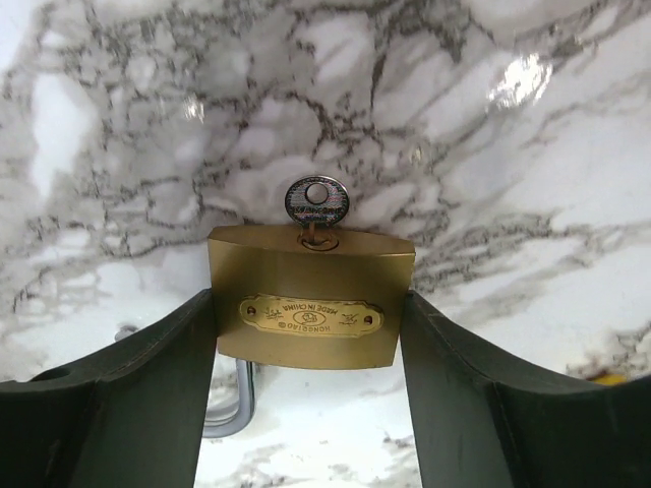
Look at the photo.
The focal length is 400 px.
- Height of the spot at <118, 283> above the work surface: 0.0 inches
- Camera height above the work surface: 4.9 inches
